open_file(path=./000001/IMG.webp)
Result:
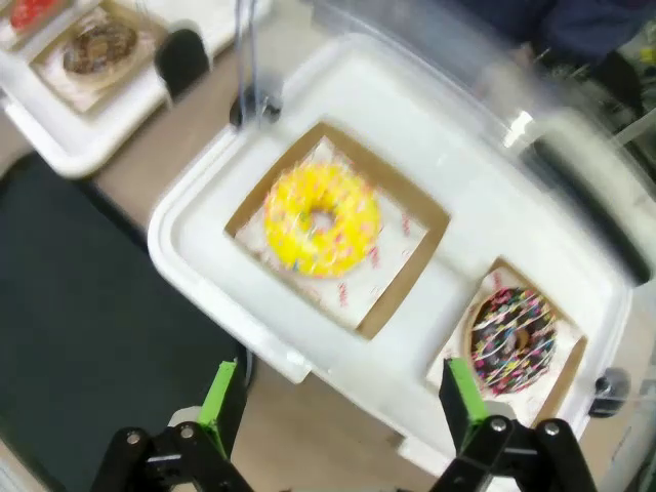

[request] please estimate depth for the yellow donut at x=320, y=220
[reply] 0.284 metres
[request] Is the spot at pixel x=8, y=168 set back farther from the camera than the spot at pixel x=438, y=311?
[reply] Yep
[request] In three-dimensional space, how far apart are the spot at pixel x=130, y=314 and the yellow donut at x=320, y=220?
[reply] 0.192 metres
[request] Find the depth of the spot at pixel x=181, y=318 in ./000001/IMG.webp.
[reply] 0.304 metres
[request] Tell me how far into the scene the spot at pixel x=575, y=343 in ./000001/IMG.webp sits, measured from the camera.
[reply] 0.275 metres
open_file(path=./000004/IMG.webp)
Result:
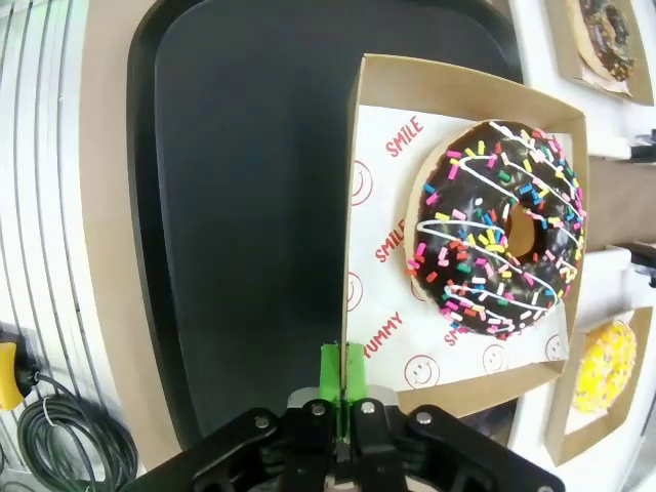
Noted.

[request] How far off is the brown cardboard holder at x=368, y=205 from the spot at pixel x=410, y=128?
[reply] 0.039 metres
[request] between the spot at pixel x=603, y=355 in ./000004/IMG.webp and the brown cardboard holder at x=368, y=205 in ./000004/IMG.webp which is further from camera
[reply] The spot at pixel x=603, y=355 in ./000004/IMG.webp
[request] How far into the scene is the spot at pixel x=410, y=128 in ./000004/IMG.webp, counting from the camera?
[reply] 0.152 metres
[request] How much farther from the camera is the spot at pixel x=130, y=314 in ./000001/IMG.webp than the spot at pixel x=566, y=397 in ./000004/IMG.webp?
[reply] 0.055 metres
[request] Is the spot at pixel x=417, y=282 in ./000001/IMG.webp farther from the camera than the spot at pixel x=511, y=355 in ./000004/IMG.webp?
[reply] Yep
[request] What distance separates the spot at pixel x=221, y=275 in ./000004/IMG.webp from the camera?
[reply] 0.206 metres
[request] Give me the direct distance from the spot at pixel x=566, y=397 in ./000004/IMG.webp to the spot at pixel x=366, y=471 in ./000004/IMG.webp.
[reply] 0.270 metres
